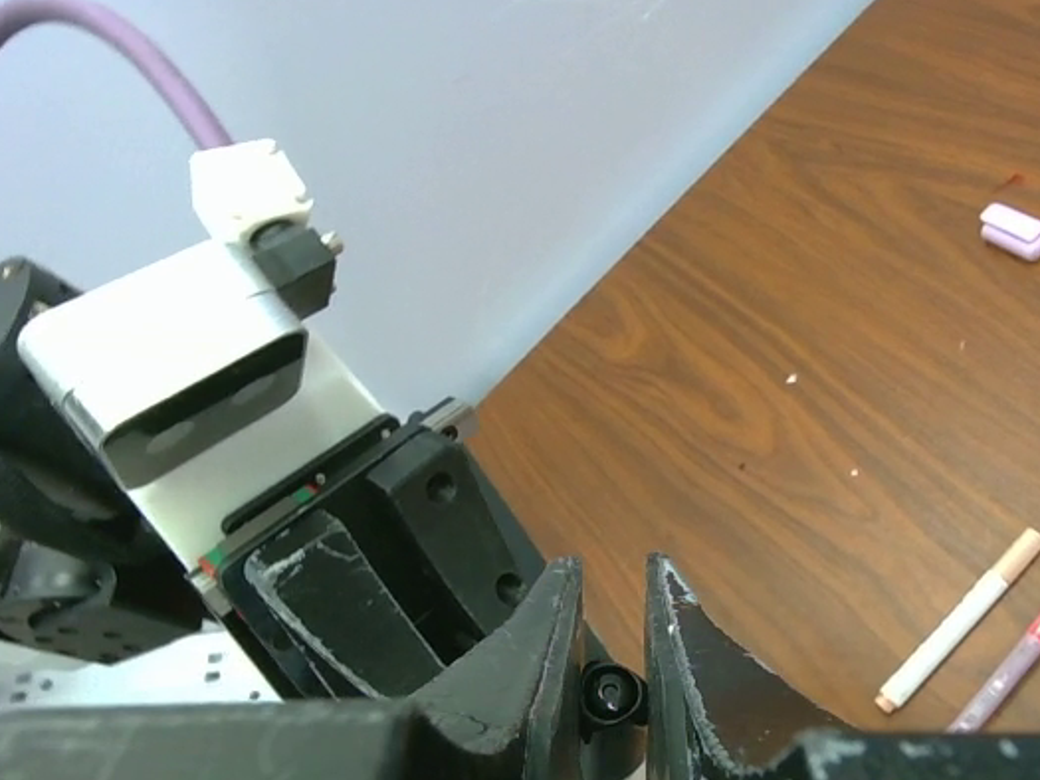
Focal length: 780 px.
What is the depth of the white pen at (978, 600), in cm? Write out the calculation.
Real span ≈ 12.3 cm
Edge pixels: (881, 708), (1039, 534)
Span in the image = √((1039 - 881)² + (708 - 534)²) = 235 px
Distance = focal length × real span / span in the image = 780 × 12.3 / 235 = 40.8 cm
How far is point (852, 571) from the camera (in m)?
0.455
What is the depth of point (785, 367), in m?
0.539
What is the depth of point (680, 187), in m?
0.677
